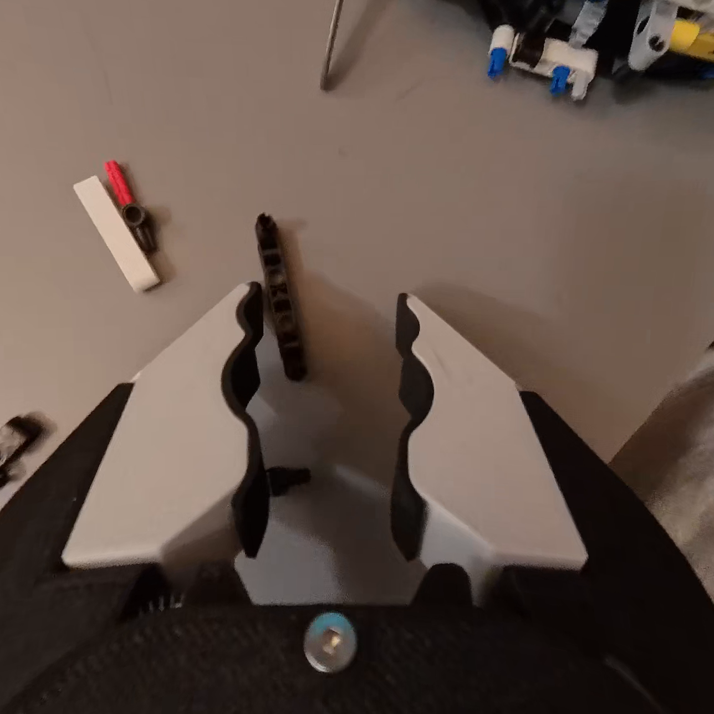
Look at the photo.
Would you say pixel (251, 381) is behind pixel (542, 335), depth-wise, from the camera's view? (Y/N)
N

Would you say pixel (181, 241) is behind pixel (541, 264), depth-wise, from the camera's view? (Y/N)
N

Would you say pixel (47, 167) is behind pixel (424, 102), depth-wise, from the camera's view? (Y/N)
N

Pixel (586, 197) is how far from the camera?
Around 6.9 inches

How far is pixel (251, 381) from pixel (47, 167)?
Around 4.3 inches

Calculate the distance from pixel (586, 197) to pixel (541, 264).
Around 1.3 inches

